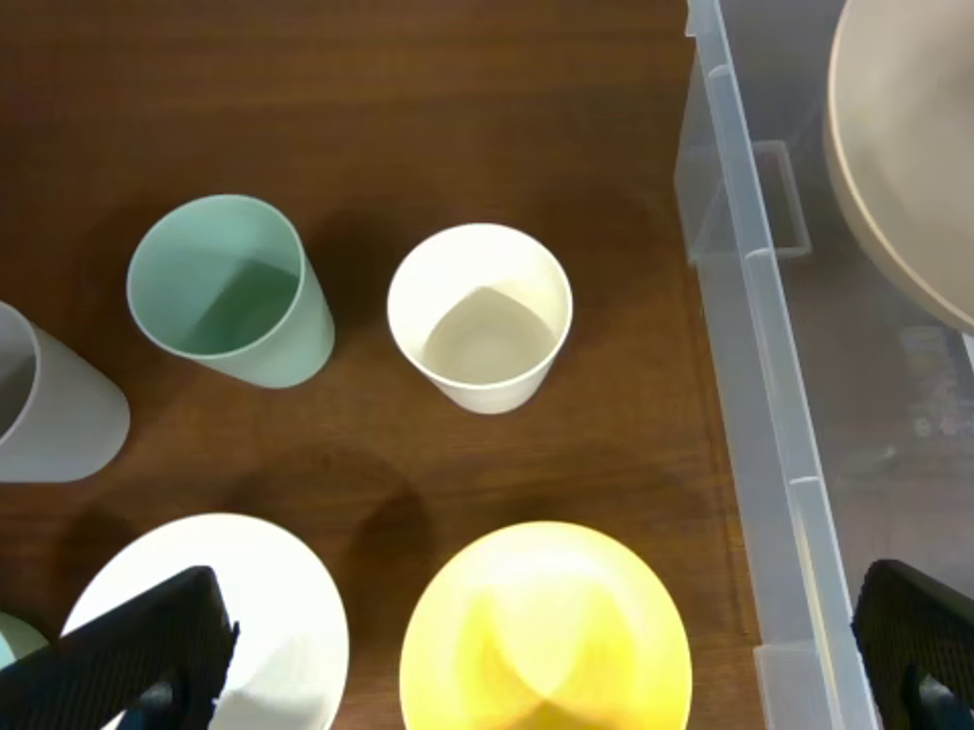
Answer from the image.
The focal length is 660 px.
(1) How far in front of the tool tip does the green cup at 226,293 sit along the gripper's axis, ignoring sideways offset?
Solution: 0.251 meters
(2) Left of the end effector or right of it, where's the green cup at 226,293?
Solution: left
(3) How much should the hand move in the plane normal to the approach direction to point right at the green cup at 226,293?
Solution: left 0.168 meters / down 0.043 meters
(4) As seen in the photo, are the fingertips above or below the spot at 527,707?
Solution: above
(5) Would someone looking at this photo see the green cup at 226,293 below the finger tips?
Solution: no
